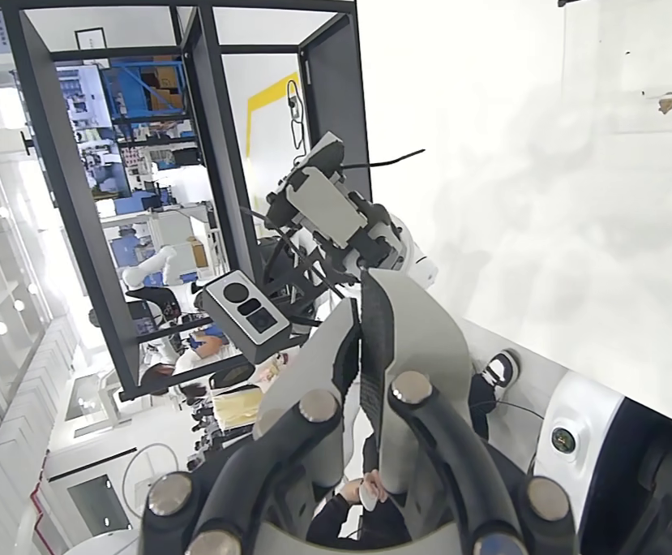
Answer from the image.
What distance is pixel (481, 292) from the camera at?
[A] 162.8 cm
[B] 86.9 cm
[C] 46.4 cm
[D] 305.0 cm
[C]
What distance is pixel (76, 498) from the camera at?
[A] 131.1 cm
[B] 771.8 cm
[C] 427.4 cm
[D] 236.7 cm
[C]
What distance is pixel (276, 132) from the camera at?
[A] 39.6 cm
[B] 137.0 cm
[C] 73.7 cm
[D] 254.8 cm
[D]
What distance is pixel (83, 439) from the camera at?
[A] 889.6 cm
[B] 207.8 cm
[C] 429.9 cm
[C]
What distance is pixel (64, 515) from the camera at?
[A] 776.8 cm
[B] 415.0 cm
[B]
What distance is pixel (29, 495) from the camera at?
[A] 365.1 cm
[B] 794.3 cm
[A]
